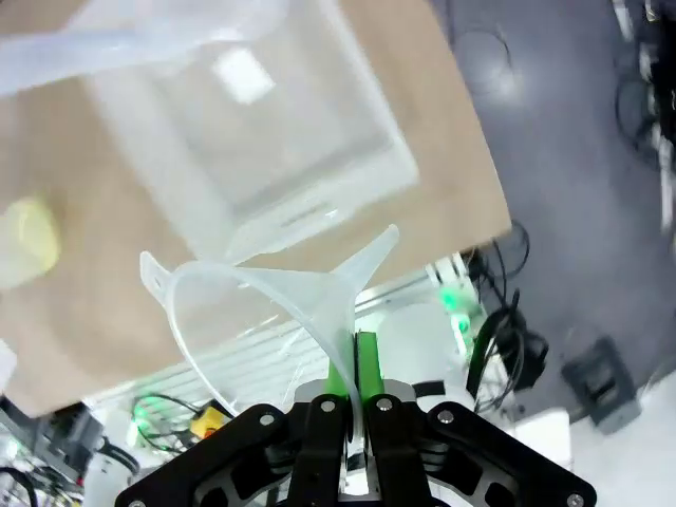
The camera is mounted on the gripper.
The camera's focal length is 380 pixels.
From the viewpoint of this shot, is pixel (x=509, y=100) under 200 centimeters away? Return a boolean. true
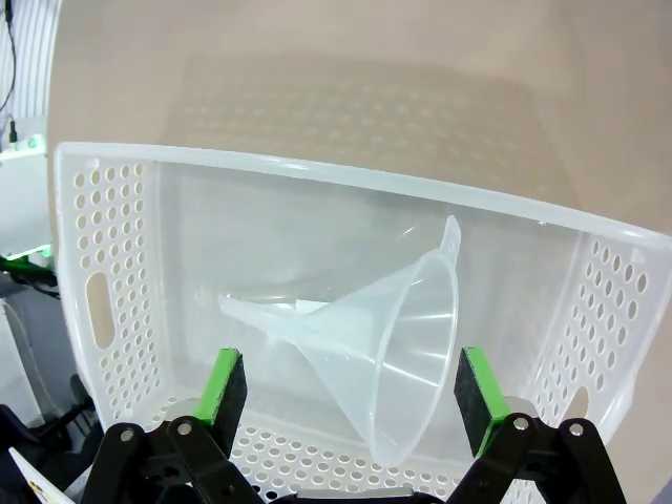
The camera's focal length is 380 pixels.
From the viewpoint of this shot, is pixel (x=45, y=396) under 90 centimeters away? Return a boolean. false
